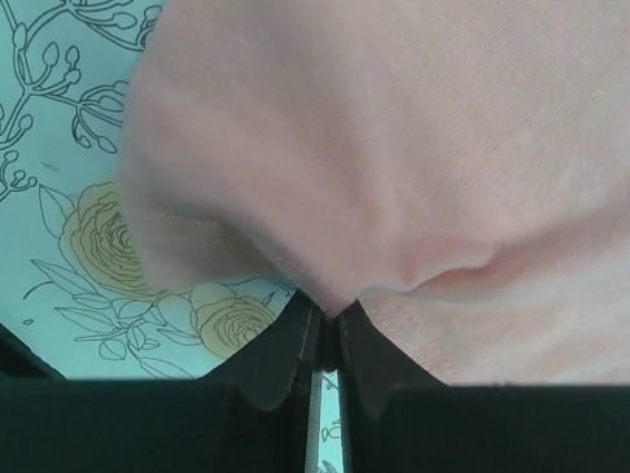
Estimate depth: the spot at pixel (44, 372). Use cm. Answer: 16.9 centimetres
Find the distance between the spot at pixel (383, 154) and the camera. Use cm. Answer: 13.0 centimetres
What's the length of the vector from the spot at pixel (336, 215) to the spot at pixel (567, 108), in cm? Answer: 6.5 centimetres
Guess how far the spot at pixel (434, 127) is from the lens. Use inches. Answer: 5.0 inches
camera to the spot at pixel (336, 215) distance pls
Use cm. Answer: 13.8 centimetres
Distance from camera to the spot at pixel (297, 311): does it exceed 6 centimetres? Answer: yes
